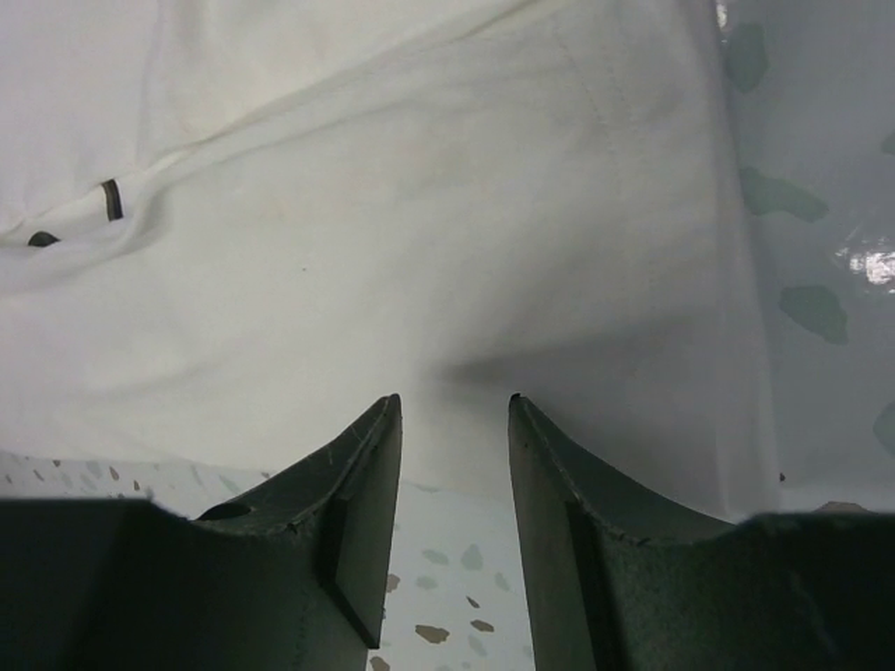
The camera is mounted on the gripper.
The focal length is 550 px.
Say someone nudges the dark strip near (113, 199) straight away from the middle of the picture. Would it slide left or right?
=> left
Looking at this photo directly, which side of the picture is the dark strip near (113, 199) on, right or left?
=> left
